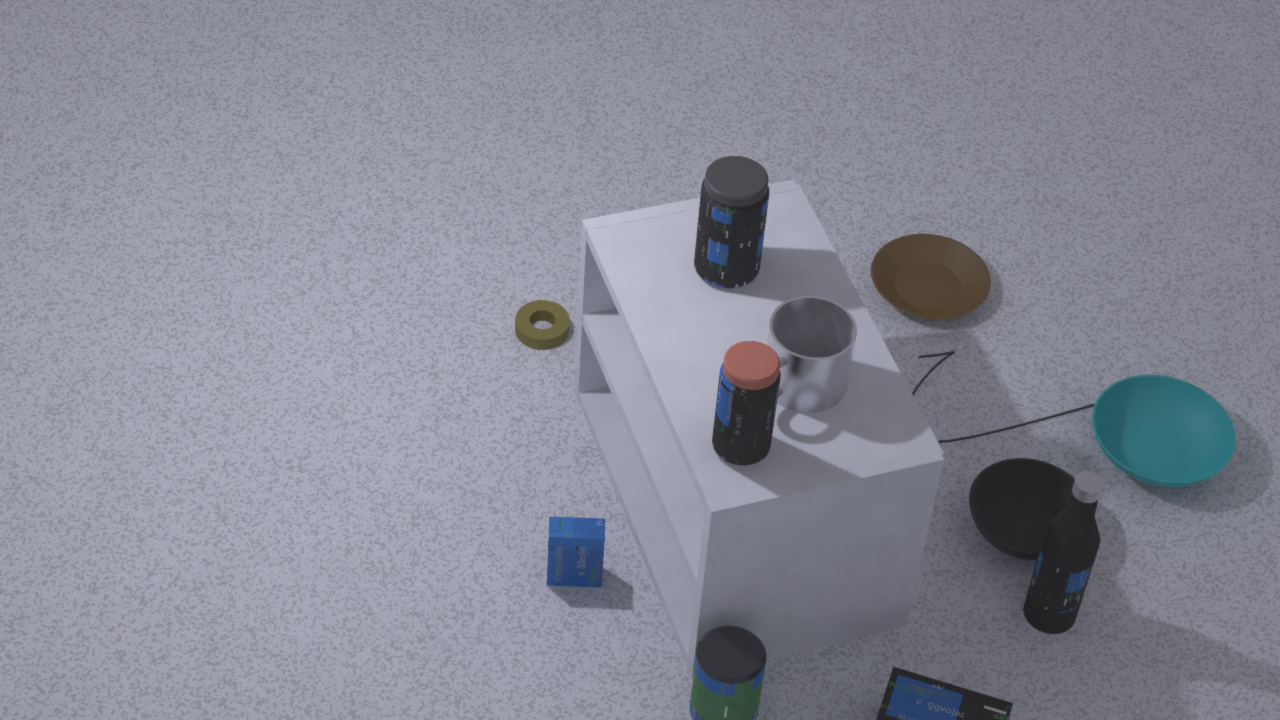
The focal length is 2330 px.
- the spot at column 932, row 401 depth value (m): 2.8
- depth difference (the plate at column 930, row 276 farther than the can at column 727, row 675) (m): 0.6
- the spot at column 763, row 333 z-depth (m): 2.5
- estimated depth of the bowl at column 1163, row 430 (m): 2.8
- the spot at column 729, row 706 vs the spot at column 313, row 365 farther: spot at column 313, row 365
